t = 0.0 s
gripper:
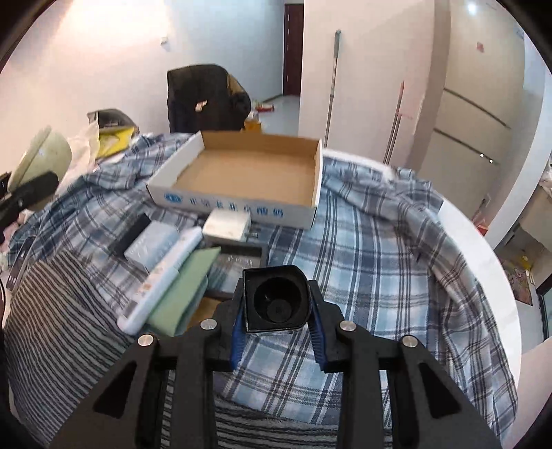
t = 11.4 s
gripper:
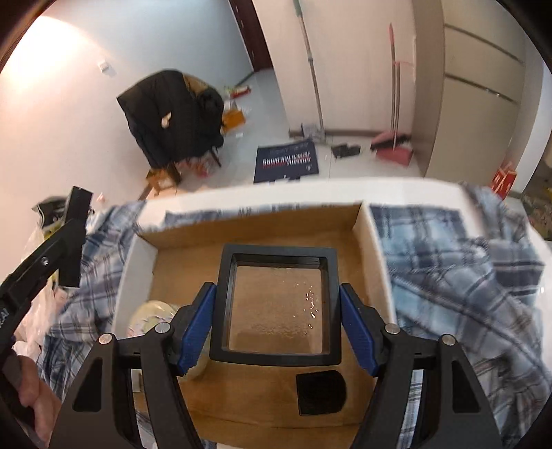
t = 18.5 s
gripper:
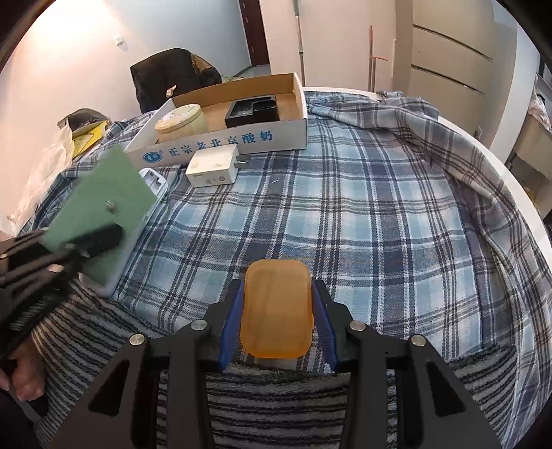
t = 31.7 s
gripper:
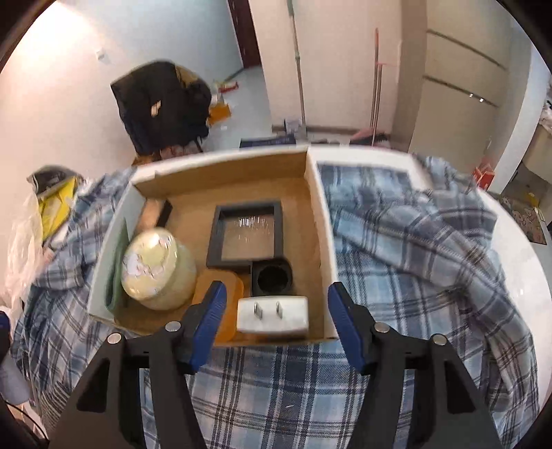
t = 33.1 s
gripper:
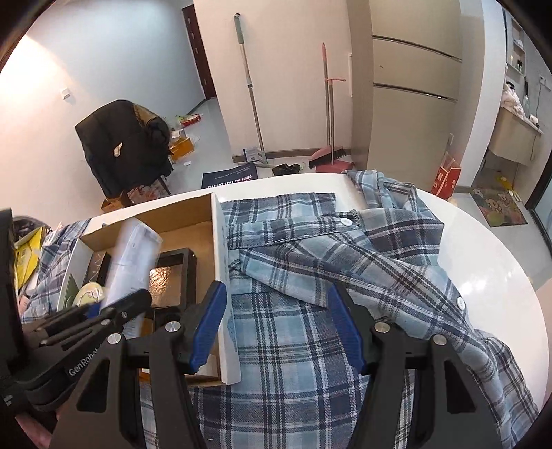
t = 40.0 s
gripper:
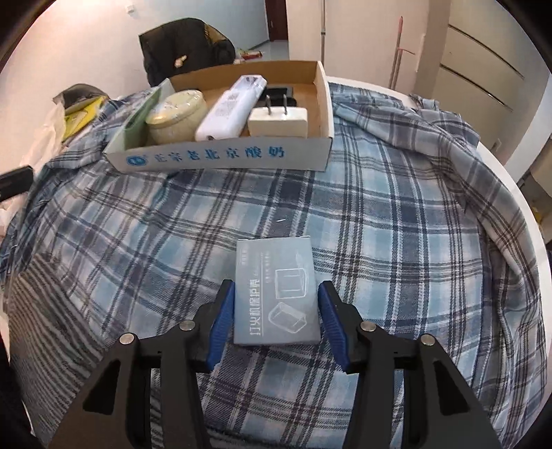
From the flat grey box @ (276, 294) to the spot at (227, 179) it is 11.4 cm.
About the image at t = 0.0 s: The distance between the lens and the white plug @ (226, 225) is 24.1 cm.
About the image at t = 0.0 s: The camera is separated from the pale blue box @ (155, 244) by 21.7 cm.
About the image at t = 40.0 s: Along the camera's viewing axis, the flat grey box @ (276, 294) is 11.1 cm out.
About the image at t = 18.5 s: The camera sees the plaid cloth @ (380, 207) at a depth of 16.6 cm.
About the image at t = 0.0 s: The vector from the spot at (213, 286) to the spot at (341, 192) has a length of 22.7 cm.
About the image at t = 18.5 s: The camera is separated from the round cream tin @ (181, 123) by 21.8 cm.
